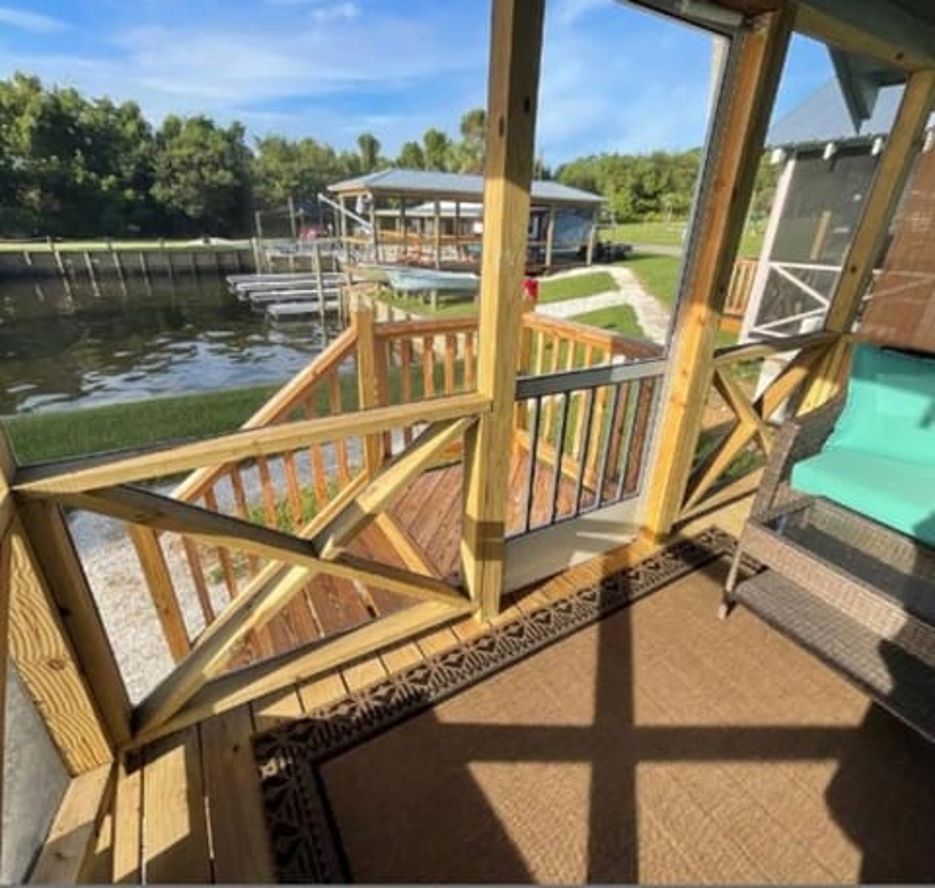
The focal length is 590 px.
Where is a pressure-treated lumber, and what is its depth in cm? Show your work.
Location: (234, 444)
Edges: (16, 487), (487, 402)
Size in pixels = √((487 − 16)² + (487 − 402)²) = 479 px
Actual size ≈ 123.2 cm
Distance = focal length × actual size / size in pixels = 590 × 123.2 / 479 = 151.7 cm
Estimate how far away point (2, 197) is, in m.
1.105
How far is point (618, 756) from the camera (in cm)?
180.8
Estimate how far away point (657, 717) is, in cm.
192.2
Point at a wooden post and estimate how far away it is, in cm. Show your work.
Location: (713, 254)
Edges: (655, 538), (768, 12)
Size in pixels = √((768 − 655)² + (538 − 12)²) = 538 px
Actual size ≈ 193.2 cm
Distance = focal length × actual size / size in pixels = 590 × 193.2 / 538 = 211.9 cm
